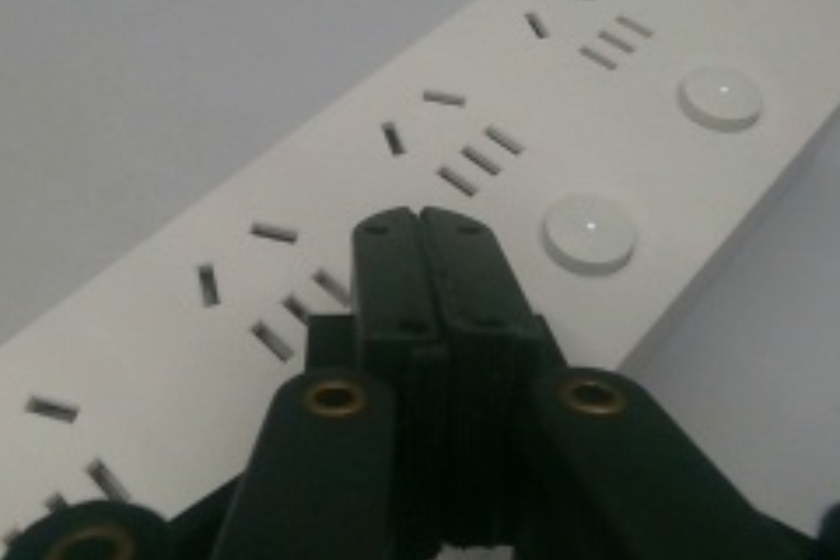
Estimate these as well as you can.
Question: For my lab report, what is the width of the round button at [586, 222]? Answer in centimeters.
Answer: roughly 1.4 cm

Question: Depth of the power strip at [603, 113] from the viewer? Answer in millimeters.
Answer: roughly 139 mm

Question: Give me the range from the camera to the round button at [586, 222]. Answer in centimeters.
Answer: roughly 12.3 cm

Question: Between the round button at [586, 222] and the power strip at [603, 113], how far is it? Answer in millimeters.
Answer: roughly 27 mm

